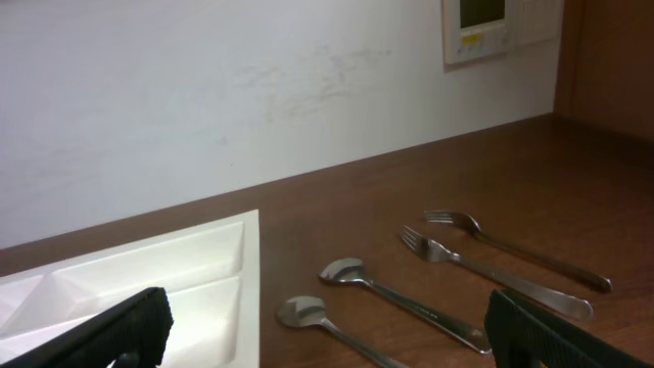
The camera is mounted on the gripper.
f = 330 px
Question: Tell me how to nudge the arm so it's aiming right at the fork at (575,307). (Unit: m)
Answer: right 0.210; down 0.138

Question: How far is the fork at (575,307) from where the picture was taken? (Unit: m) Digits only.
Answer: 0.275

